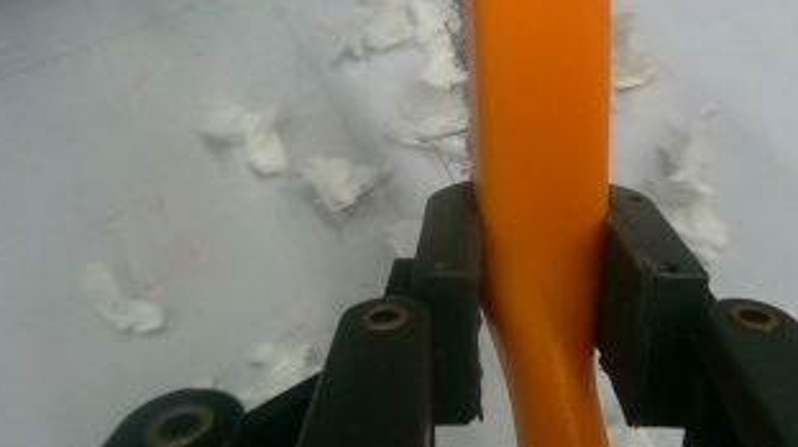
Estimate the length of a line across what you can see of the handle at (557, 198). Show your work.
Physical span ≈ 2.1 cm
Edges: (476, 200), (606, 198)
Span in pixels = √((606 − 476)² + (200 − 198)²) = 130 px
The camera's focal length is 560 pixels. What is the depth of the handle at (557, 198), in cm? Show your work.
Distance from the camera = focal length × physical span / span in pixels = 560 × 2.1 / 130 = 9.0 cm
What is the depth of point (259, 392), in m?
0.21
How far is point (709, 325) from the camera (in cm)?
7.2
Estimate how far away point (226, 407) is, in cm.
6.0
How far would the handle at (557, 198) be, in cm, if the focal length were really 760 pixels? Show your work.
Distance from the camera = focal length × physical span / span in pixels = 760 × 2.1 / 130 = 12.3 cm
